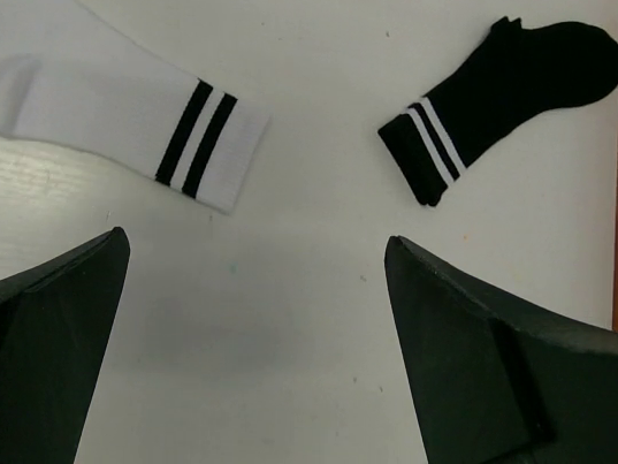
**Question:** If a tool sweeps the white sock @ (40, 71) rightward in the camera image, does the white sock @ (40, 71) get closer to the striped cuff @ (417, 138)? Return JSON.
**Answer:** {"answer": "yes"}

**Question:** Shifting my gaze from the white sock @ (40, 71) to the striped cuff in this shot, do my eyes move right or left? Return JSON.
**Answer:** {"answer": "right"}

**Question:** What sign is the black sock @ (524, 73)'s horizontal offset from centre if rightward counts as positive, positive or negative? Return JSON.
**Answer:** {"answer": "positive"}

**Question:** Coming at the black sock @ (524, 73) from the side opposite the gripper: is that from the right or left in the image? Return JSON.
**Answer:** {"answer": "right"}

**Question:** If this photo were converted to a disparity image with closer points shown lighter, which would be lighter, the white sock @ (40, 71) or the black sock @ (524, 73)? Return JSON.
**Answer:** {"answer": "the white sock"}

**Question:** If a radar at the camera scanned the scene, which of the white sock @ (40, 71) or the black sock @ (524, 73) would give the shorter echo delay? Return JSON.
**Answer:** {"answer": "the white sock"}

